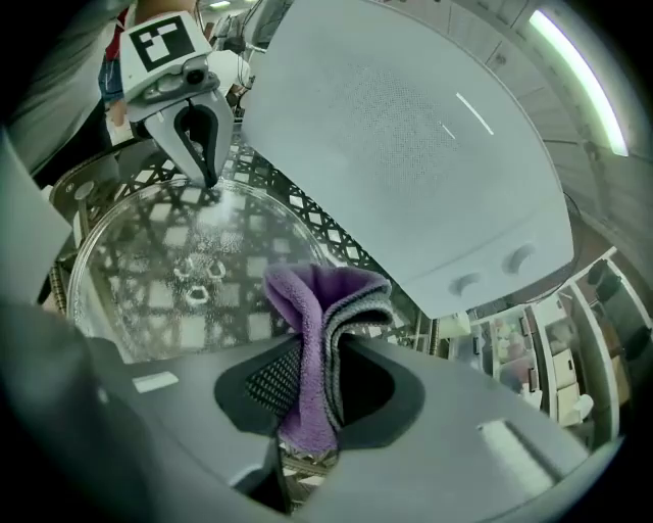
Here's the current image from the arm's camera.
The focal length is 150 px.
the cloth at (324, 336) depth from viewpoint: 3in.
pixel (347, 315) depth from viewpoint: 4in.
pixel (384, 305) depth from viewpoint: 4in.
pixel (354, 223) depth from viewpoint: 8in.
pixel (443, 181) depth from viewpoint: 5in.
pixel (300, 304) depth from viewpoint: 4in.
